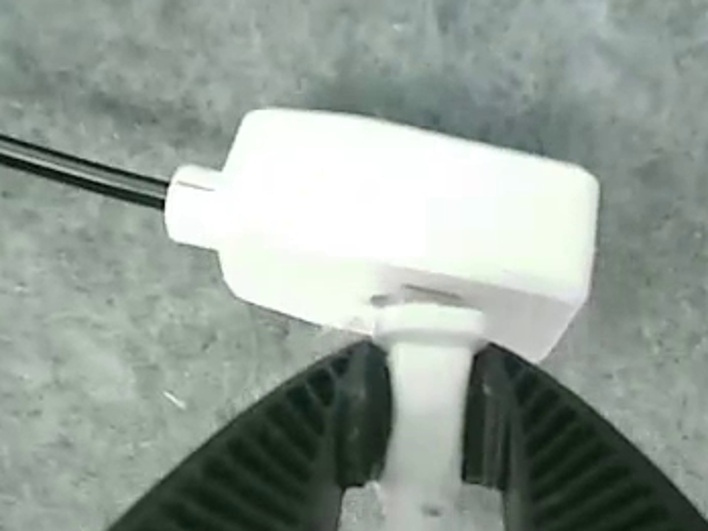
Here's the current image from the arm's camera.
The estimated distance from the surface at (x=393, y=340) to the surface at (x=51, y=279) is 6.6 centimeters.
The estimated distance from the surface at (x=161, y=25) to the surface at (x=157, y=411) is 7.2 centimeters.
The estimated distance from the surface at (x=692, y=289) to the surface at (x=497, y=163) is 4.8 centimeters.
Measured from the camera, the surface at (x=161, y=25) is 13.3 centimeters away.
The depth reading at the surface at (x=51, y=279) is 16.0 centimeters.
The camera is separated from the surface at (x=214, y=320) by 15.9 centimeters.
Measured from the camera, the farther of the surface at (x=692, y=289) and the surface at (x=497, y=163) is the surface at (x=692, y=289).
